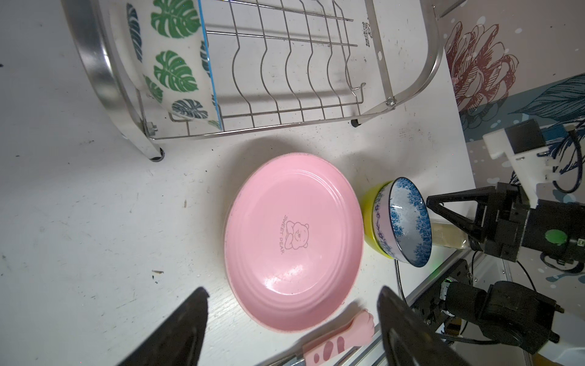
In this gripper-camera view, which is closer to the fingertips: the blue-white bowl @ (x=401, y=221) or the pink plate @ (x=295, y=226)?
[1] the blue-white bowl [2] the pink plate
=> 2
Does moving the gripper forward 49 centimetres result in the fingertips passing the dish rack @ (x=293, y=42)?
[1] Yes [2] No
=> 1
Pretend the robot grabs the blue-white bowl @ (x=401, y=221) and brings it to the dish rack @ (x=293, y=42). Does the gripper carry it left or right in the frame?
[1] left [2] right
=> 1
